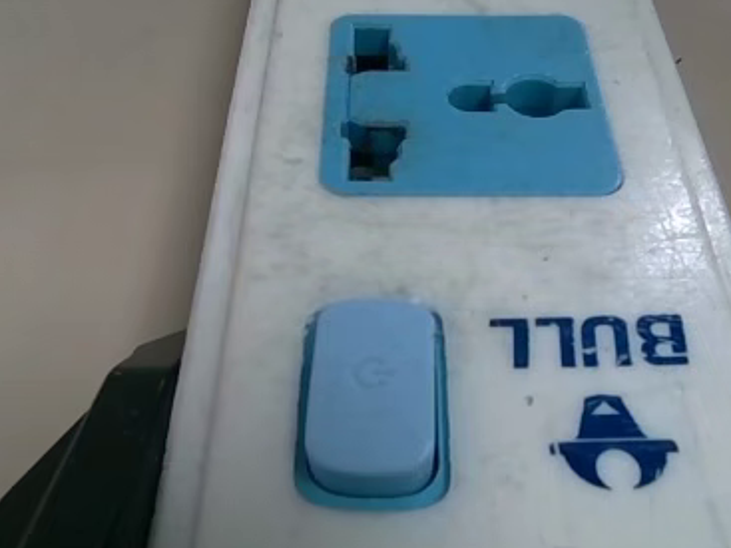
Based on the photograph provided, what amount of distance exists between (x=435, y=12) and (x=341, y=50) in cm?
1.5

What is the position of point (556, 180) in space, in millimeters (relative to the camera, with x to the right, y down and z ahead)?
(20, -10, 82)

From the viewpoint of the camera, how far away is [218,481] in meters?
0.06

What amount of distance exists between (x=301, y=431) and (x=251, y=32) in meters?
0.06

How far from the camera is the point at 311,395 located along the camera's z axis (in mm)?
65

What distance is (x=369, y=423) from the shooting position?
0.06 meters

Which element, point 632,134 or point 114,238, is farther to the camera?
point 114,238

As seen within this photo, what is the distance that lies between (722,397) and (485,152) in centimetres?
3.5

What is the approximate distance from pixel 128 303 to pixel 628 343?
0.07 meters

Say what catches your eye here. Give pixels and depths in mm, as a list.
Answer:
- blue switch [371, 403]: 65 mm

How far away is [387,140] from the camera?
0.09 metres

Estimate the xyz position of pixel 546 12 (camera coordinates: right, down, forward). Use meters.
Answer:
(0.024, -0.034, 0.102)

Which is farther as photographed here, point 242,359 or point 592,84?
point 592,84

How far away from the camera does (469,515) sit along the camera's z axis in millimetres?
62

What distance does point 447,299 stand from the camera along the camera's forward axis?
7.3 centimetres

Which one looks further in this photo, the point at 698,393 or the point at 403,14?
the point at 403,14

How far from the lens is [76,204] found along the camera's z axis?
125 millimetres

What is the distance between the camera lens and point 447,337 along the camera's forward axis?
2.80 inches
